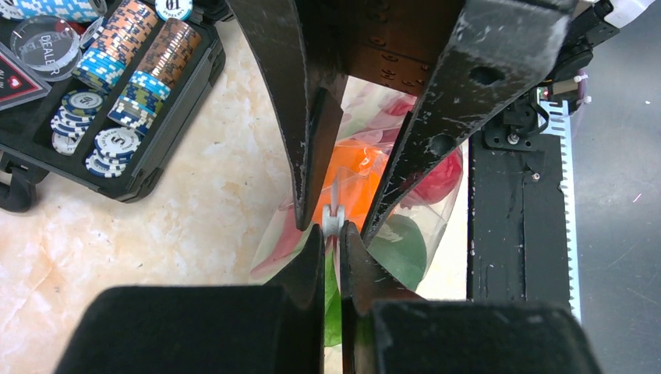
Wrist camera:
The real-world distance between pixel (257, 40) and pixel (438, 17) is approximately 4.9 centimeters.
distance from pixel (199, 176) to pixel (57, 209) is roughly 15.3 centimeters
The straight-line distance between pixel (629, 139) and pixel (247, 121) is 48.6 centimeters.
